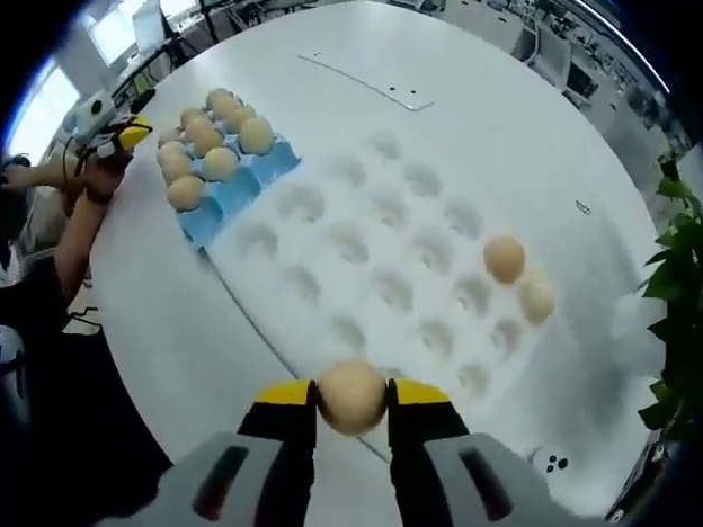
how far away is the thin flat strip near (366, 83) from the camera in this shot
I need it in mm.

About 302 mm

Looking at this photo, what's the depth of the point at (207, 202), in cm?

About 21.3 cm

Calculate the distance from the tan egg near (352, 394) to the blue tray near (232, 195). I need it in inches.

About 8.6 in

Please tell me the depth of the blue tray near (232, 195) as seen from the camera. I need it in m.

About 0.219 m

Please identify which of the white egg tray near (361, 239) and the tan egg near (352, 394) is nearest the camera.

The tan egg

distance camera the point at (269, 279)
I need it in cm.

About 19.2 cm

